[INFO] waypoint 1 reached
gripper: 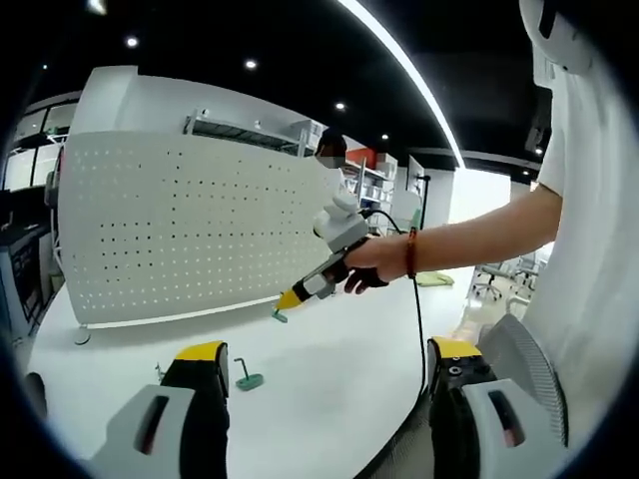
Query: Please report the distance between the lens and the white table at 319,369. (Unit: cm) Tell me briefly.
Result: 31.1cm from the camera.
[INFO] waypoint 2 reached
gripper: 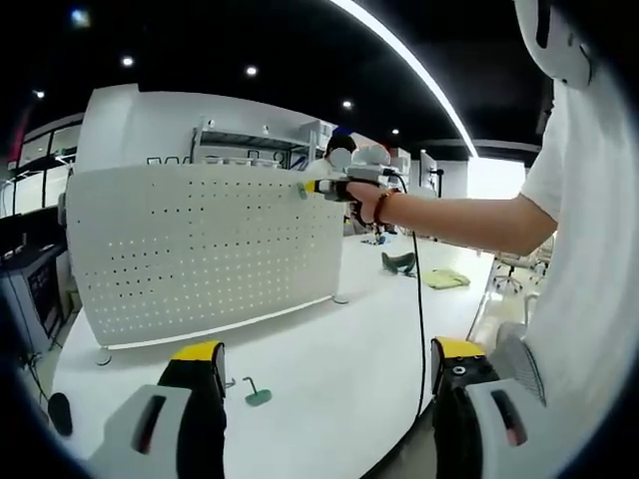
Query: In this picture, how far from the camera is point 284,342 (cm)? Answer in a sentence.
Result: It's roughly 42.5cm from the lens.
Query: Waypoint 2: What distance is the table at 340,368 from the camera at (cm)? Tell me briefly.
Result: 35.4cm or so.
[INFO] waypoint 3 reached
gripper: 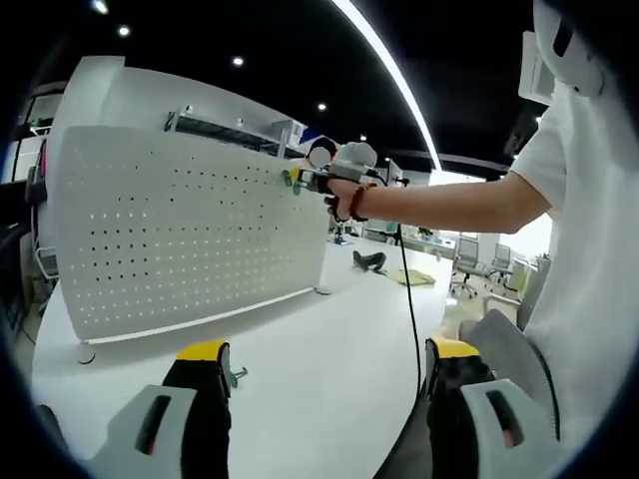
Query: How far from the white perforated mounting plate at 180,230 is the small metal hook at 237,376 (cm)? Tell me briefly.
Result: Approximately 27.1cm.
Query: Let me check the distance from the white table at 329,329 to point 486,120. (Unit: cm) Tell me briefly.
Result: Best guess: 399.6cm.
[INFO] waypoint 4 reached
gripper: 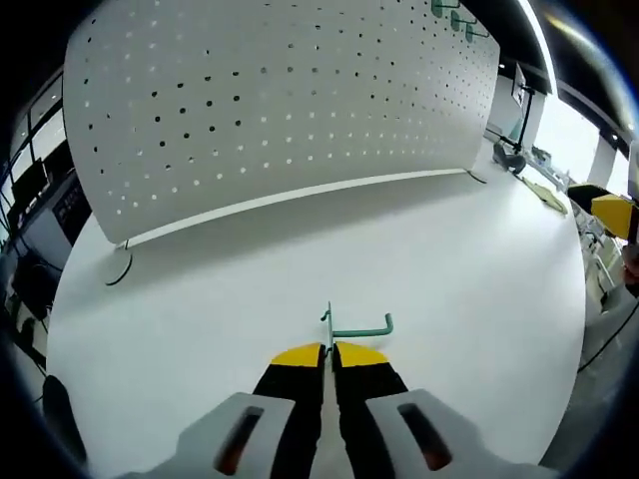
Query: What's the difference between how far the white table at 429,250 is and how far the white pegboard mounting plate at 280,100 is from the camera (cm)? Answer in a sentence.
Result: It's 3.3cm farther away.
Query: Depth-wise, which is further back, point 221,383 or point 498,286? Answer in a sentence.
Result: Point 498,286 is further away.
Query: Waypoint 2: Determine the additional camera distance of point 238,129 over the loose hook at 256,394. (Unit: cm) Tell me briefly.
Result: 225.3cm, approximately.
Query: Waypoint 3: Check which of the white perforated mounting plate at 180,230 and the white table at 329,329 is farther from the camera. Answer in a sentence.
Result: The white table is further away.
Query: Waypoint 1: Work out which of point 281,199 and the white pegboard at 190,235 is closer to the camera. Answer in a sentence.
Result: It's the white pegboard at 190,235.
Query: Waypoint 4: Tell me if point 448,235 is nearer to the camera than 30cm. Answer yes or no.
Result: yes
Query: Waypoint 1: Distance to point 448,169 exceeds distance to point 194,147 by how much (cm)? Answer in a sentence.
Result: I'd say 465.1cm.
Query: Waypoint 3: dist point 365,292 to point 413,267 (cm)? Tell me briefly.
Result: Estimated: 62.8cm.
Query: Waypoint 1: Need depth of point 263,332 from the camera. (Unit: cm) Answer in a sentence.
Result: It's about 39.1cm away.
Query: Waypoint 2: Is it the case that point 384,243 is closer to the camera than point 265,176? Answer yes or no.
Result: no
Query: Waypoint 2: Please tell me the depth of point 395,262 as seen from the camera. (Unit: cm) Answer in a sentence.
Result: I'd estimate 94.7cm.
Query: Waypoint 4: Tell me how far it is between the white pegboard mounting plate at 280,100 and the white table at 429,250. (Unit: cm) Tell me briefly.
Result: Straight line: 21.7cm.
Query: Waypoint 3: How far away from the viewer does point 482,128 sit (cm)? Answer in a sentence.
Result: Point 482,128 sits about 260.0cm away.
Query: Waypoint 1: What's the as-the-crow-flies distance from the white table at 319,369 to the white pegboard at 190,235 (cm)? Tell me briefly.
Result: About 34.6cm apart.
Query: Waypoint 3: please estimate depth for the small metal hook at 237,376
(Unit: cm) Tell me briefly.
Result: Somewhere near 26.9cm.
